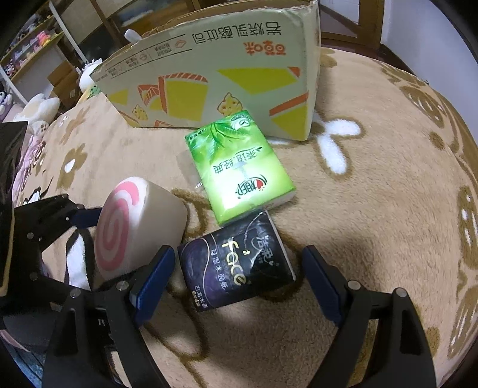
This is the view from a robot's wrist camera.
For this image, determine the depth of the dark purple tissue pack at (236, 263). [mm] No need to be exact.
99
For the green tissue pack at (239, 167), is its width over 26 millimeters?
yes
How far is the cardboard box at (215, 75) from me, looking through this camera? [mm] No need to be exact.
109
